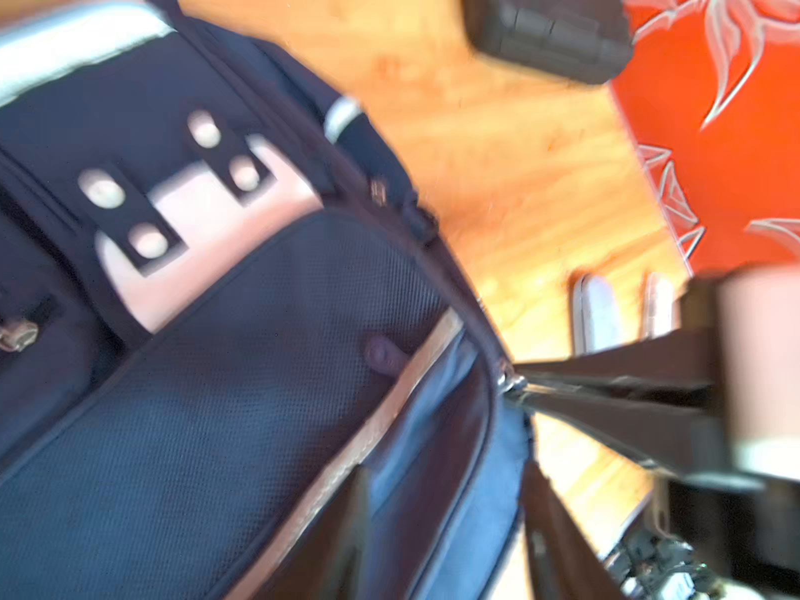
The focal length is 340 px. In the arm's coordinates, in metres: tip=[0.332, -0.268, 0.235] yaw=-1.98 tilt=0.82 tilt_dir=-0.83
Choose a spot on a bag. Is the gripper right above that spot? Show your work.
Bag: pixel (196, 234)
Spot straight below the gripper: (392, 454)
Error right in the picture ≈ -0.097 m
Error up in the picture ≈ 0.104 m
Picture right, in the arm's axes = (cos(yaw), sin(yaw)) = (cos(-1.98), sin(-1.98)) = (-0.398, -0.917)
Picture up, in the arm's axes = (-sin(yaw), cos(yaw)) = (0.917, -0.398)
Move = error right × picture right + error up × picture up = -0.097 × (-0.398, -0.917) + 0.104 × (0.917, -0.398) = (0.134, 0.048) m
Target = tip + move = (0.332, -0.268) + (0.134, 0.048) = (0.466, -0.220) m
Length of the move = √(0.134² + 0.048²) = 0.142 m
Lined up (within 0.02 m)? 0.142 ≥ 0.02, so no
